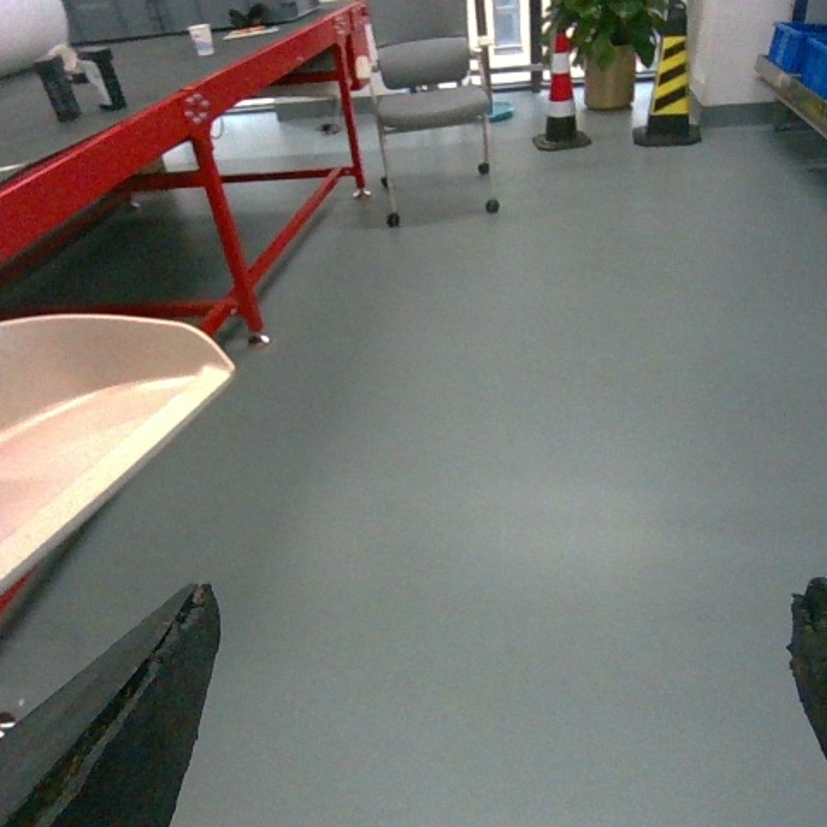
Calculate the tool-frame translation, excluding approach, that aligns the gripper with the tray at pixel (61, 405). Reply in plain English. Move the gripper 21.9 centimetres left and 11.0 centimetres down.
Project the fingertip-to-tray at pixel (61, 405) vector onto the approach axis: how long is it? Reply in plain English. Roughly 25.7 centimetres.
